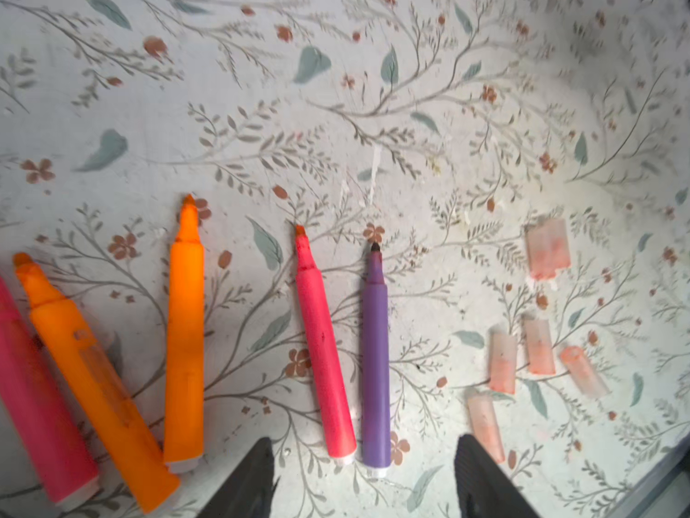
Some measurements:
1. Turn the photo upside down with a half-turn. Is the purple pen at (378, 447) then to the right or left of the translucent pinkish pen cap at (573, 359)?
right
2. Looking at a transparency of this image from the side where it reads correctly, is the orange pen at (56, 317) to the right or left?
left
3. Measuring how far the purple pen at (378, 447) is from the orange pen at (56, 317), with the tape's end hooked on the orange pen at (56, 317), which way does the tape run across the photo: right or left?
right
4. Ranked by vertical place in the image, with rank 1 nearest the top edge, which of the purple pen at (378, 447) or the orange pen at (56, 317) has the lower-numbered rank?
the orange pen
